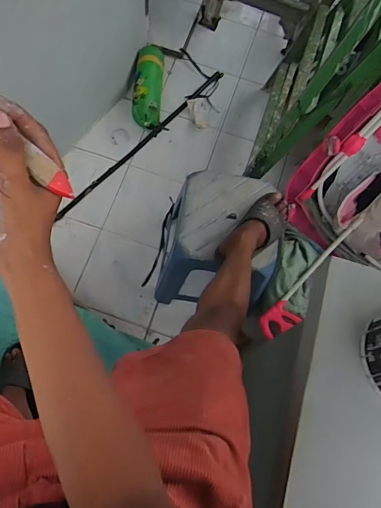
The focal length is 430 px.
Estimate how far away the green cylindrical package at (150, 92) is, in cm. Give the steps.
Opposite edges: (151, 44), (145, 128)
Real size ≈ 36.2 cm
Size in the image = √((151 - 145)² + (128 - 44)²) = 84 px
Depth = focal length × real size / size in the image = 430 × 36.2 / 84 = 185.3 cm
